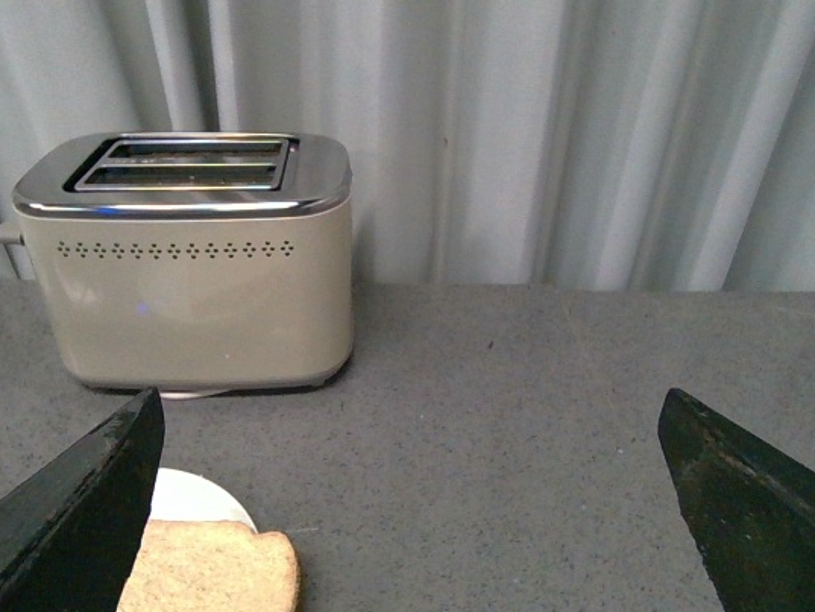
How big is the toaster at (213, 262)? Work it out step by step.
Real size ≈ 23.7 cm
Endpoints: (32, 262), (349, 262)
Apparent size = 349 − 32 = 317 px
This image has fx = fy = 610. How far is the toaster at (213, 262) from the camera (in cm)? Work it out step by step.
Depth = focal length × real size ÷ apparent size = 610 × 23.7 ÷ 317 = 45.6 cm
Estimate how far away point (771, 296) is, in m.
0.646
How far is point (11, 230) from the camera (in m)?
0.468
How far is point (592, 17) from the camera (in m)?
0.559
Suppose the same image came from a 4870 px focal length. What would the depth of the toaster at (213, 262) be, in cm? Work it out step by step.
Depth = focal length × real size ÷ apparent size = 4870 × 23.7 ÷ 317 = 364.1 cm
